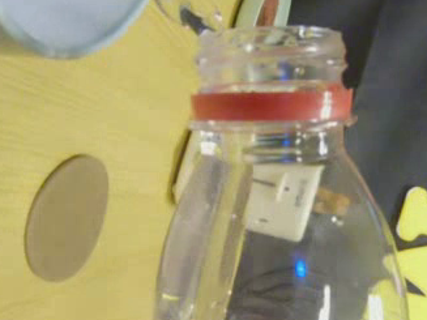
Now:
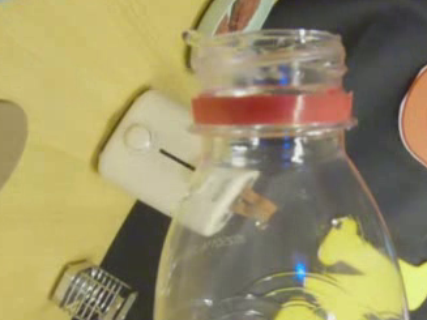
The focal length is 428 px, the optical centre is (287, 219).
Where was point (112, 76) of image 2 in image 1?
[172, 105]
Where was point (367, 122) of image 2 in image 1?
[409, 94]
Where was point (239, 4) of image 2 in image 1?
[264, 9]
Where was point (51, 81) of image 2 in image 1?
[119, 124]
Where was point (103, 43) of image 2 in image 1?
[156, 75]
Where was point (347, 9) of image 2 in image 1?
out of view
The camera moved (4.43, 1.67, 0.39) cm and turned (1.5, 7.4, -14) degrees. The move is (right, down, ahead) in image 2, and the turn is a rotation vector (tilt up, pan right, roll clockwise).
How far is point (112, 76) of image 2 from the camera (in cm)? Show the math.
In image 1: (172, 105)
Lens distortion: too large to triangulate
Depth by eye ≈ 38.7 cm
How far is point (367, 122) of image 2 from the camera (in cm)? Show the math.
In image 1: (409, 94)
Lens distortion: too large to triangulate
Depth by eye ≈ 87.2 cm
